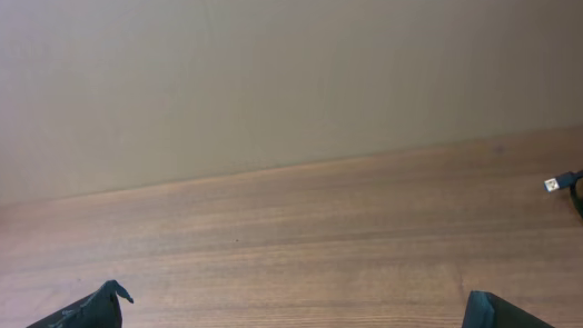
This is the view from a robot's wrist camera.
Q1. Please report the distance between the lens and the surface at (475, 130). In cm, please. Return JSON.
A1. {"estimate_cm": 57.6}

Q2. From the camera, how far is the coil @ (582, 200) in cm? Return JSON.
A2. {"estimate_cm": 38.2}

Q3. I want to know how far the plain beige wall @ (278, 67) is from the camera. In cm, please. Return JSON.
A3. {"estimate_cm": 58.4}

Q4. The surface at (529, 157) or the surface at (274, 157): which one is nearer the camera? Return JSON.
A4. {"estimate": "surface at (529, 157)"}

